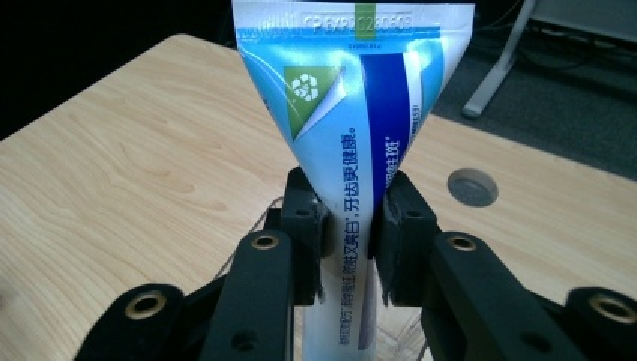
I need to know which is nearer the camera, the surface at column 262, row 116 or the surface at column 433, row 235. Format: JSON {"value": "surface at column 433, row 235"}
Depth estimate for the surface at column 280, row 248, please. Report lengths in centimeters. Format: JSON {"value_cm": 7.1}
If I'm looking through this camera, how far away is the surface at column 588, row 226 (centimeters)? Format: JSON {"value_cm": 29.9}
